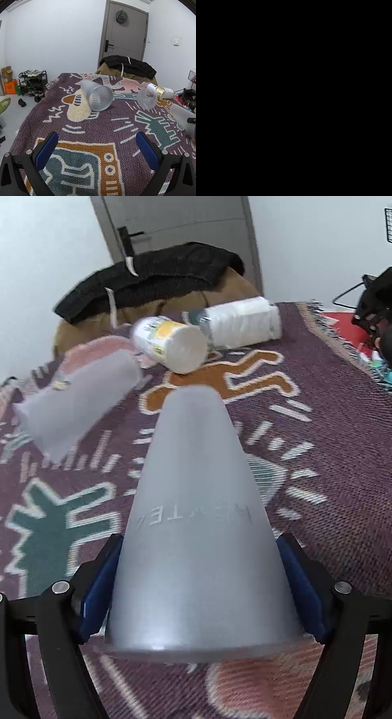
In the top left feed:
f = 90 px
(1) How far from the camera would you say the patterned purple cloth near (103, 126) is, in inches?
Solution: about 9.4 inches
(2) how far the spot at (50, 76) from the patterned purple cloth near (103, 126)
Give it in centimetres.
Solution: about 180.7 centimetres
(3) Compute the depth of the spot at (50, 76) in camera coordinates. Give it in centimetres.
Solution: about 166.7 centimetres
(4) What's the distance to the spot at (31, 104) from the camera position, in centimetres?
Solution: about 139.2 centimetres
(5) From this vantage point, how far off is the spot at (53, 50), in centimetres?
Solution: about 142.6 centimetres
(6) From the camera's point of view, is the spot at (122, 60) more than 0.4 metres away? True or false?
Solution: true
